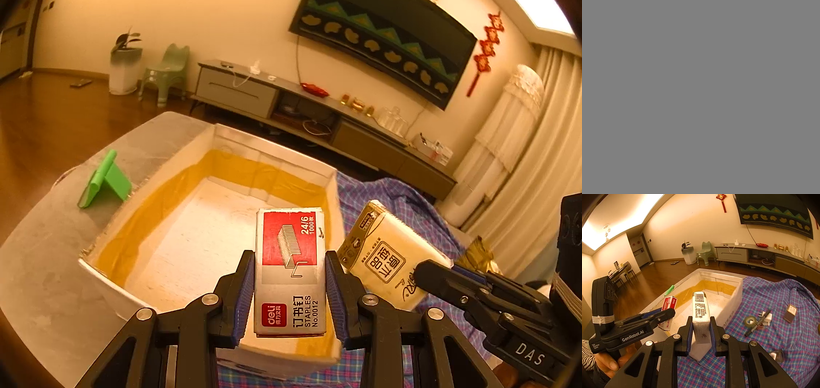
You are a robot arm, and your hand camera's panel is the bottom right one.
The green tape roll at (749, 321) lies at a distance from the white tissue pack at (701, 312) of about 26.4 cm.
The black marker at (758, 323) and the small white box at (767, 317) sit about 5.6 cm from each other.
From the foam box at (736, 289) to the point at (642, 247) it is 619.7 cm.
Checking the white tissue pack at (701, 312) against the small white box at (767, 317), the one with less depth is the white tissue pack.
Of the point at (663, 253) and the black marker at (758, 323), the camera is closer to the black marker at (758, 323).
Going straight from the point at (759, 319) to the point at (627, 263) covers 438.6 cm.
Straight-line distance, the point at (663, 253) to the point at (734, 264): 315.3 cm.
